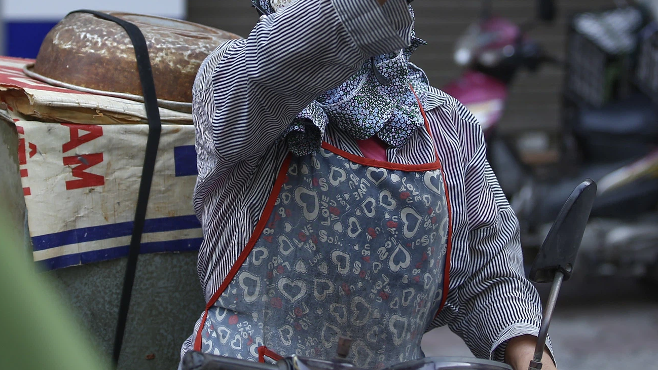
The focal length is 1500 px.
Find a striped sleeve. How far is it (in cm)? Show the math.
Position in the image: (482, 248)
Opposite edges: (455, 102), (500, 359)
Size in the image = √((500 − 455)² + (359 − 102)²) = 261 px
Actual size ≈ 36.7 cm
Distance from the camera = focal length × actual size ÷ size in the image = 1500 × 36.7 ÷ 261 = 210.9 cm
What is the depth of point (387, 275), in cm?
200.3
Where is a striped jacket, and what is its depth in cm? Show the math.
Position in the image: (293, 81)
Opposite edges: (223, 45), (540, 309)
Size in the image = √((540 − 223)² + (309 − 45)²) = 413 px
Actual size ≈ 55.2 cm
Distance from the camera = focal length × actual size ÷ size in the image = 1500 × 55.2 ÷ 413 = 200.5 cm
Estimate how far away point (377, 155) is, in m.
2.02
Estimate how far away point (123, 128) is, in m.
2.17
